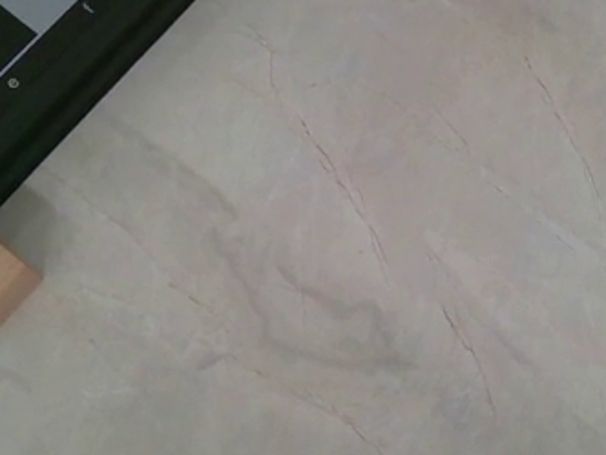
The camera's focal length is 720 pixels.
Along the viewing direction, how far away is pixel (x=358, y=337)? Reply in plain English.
From where the picture was taken, pixel (x=358, y=337) is about 30.2 centimetres away.

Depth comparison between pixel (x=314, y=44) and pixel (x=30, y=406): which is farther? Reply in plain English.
For pixel (x=314, y=44) versus pixel (x=30, y=406), the deeper object is pixel (x=314, y=44).

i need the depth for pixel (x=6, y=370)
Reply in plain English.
Pixel (x=6, y=370) has a depth from the camera of 27.6 centimetres.

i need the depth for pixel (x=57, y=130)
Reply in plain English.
The camera is separated from pixel (x=57, y=130) by 29.4 centimetres.

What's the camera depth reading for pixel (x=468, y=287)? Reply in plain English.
The camera is separated from pixel (x=468, y=287) by 31.5 centimetres.

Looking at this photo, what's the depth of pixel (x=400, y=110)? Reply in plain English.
From the lens, pixel (x=400, y=110) is about 32.9 centimetres away.

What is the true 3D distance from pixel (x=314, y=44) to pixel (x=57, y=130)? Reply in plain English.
The straight-line distance between pixel (x=314, y=44) and pixel (x=57, y=130) is 11.8 centimetres.

